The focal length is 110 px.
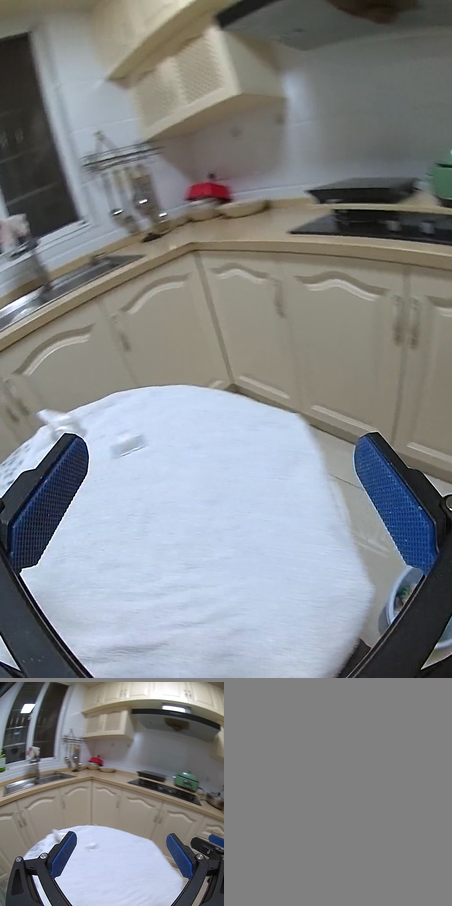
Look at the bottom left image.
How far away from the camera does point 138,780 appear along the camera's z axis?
1113mm

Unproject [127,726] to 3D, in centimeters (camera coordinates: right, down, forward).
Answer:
(15.4, -78.4, 108.7)

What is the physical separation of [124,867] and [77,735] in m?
1.599

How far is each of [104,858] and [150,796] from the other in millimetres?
685

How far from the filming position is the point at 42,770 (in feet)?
3.582

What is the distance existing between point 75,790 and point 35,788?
0.387m

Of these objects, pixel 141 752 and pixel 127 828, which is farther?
pixel 141 752

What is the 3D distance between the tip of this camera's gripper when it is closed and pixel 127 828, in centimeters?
97.8

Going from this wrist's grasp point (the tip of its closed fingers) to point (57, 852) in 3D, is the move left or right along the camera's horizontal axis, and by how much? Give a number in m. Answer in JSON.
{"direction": "left", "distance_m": 0.056}

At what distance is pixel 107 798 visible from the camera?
1.092 meters

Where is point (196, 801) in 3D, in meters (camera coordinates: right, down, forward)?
(0.733, 0.051, 0.749)

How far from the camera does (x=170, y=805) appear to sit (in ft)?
2.547

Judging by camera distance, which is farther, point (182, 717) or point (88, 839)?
point (182, 717)

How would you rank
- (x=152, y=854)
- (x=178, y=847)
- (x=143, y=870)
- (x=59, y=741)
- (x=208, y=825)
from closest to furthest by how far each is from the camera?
(x=178, y=847) → (x=143, y=870) → (x=152, y=854) → (x=208, y=825) → (x=59, y=741)

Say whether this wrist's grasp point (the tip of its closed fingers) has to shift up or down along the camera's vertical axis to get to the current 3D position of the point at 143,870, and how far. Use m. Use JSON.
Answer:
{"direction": "down", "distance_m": 0.164}

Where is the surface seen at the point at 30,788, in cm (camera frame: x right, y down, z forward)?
(-57.7, -5.1, 61.9)

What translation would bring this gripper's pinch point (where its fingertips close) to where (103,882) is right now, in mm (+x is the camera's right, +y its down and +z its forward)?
(-37, 166, 75)

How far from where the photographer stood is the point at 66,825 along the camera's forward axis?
0.931 meters

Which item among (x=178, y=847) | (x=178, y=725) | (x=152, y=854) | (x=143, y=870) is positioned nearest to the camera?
(x=178, y=847)

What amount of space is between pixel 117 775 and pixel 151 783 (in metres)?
0.446

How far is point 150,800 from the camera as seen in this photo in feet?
2.816

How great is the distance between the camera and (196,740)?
35.31 inches

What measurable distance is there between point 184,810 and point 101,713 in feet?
4.839

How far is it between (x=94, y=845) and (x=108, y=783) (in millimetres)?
750

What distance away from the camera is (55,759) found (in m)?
1.217

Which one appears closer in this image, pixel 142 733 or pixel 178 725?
pixel 178 725

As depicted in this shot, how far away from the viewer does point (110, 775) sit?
1.234 metres
